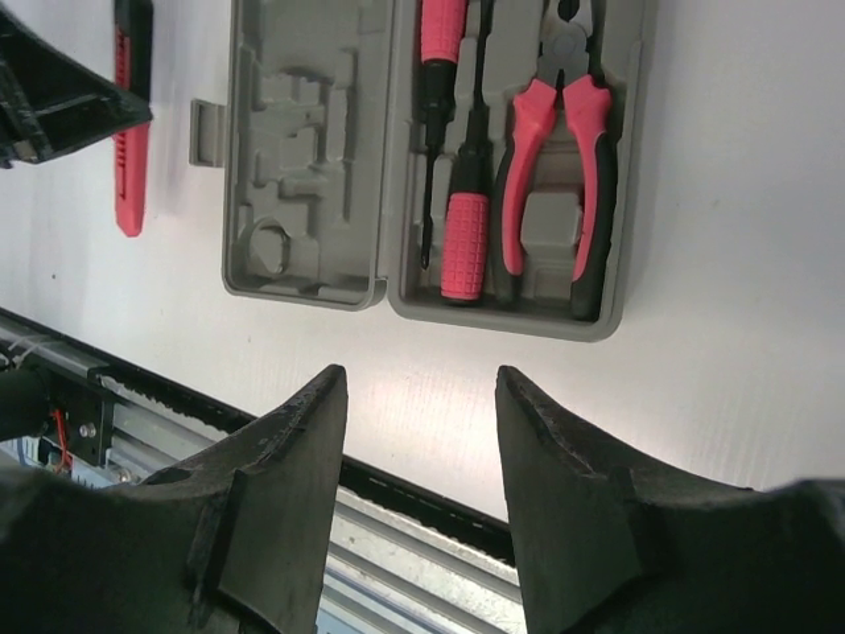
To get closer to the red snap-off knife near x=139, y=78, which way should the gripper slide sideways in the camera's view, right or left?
left
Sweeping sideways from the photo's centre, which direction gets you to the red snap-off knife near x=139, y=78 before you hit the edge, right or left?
left
